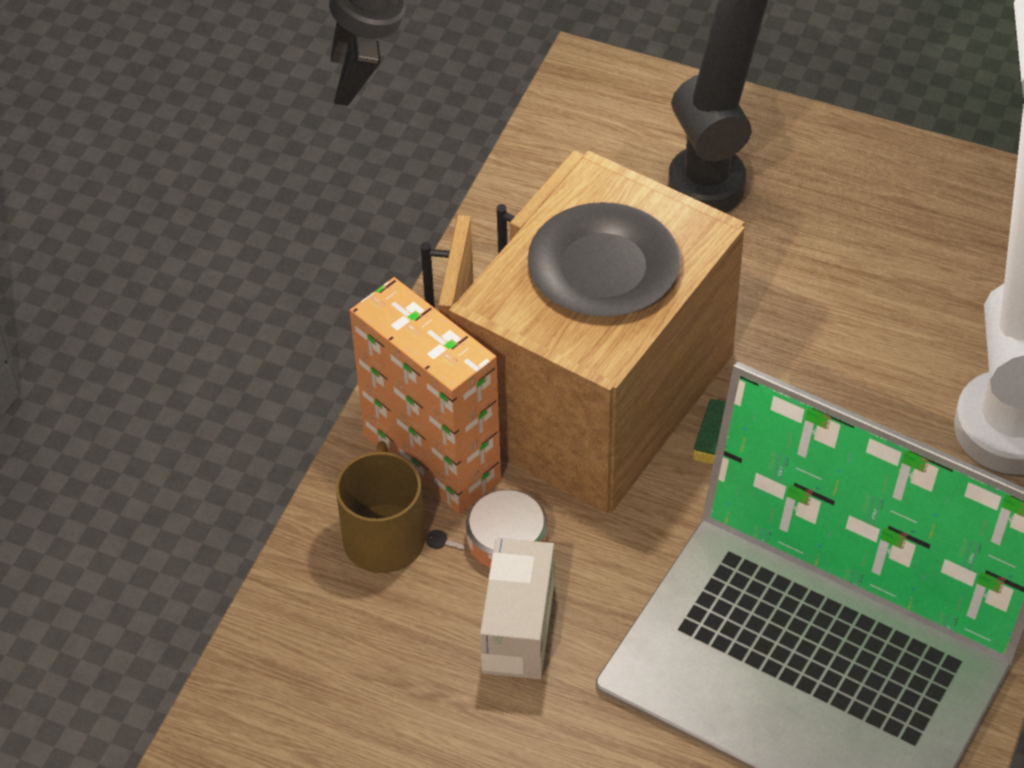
How far does the key at pixel (441, 540) lie from the point of view of this shot (m)? A rough figure will do. Return JSON. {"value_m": 2.4}
Judging from the image, how far is the box at pixel (428, 393) from the mug at pixel (381, 511) (m)? A rough figure will do. Return JSON. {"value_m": 0.2}
If I'm looking through this camera, how far away is the plate at pixel (603, 259) (m)? A rough figure will do. Return JSON. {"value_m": 2.4}
For the log: distance between the surface at (858, 524) and the plate at pixel (603, 259) (m)? A rough figure will do. Return JSON. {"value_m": 0.4}
Camera distance of the box at pixel (428, 393) (m)? A rough figure will do. Return JSON. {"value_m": 2.3}
Camera-to-mug at pixel (381, 511) range (m)? A rough figure will do. Return JSON. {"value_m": 2.4}
Distance from the surface at (779, 348) to the key at pixel (441, 540) (m)? A rough figure will do. Return JSON. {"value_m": 0.5}
